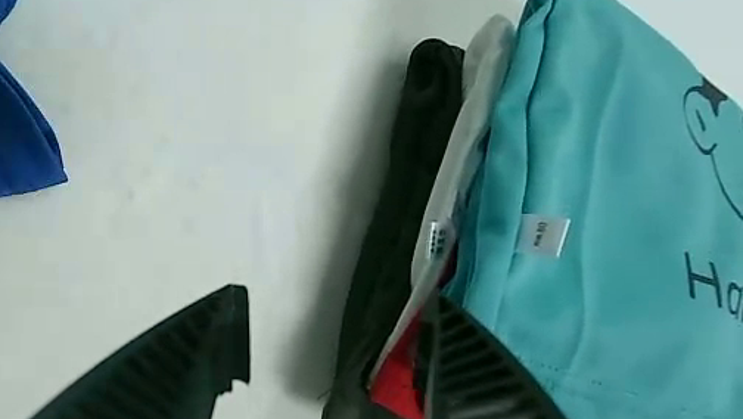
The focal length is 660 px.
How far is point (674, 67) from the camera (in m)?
0.27
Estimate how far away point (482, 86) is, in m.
0.26
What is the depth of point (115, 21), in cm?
26.3
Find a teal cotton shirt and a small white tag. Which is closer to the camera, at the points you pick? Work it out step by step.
Teal cotton shirt: at (616, 140), depth: about 24.8 cm
Small white tag: at (541, 232), depth: about 21.6 cm
Compare the depths: 21.6 < 24.8
Closer: small white tag
